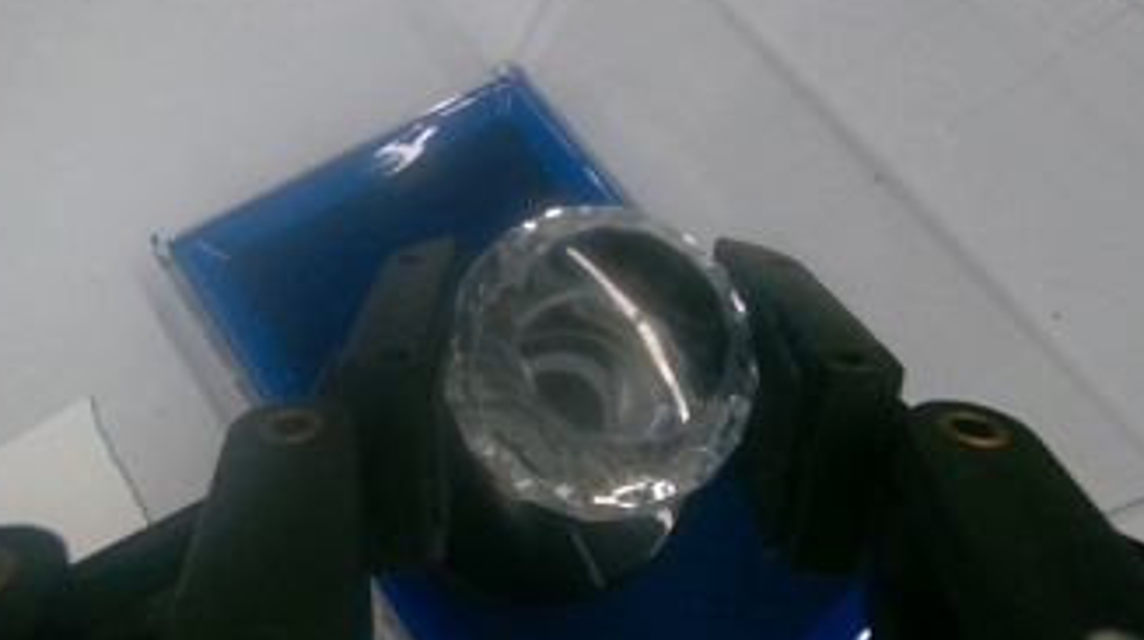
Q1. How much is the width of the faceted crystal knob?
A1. About 1.4 inches.

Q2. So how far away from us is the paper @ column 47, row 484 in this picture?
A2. Looks like 5.4 inches.

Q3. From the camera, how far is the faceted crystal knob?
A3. Approximately 3.3 inches.

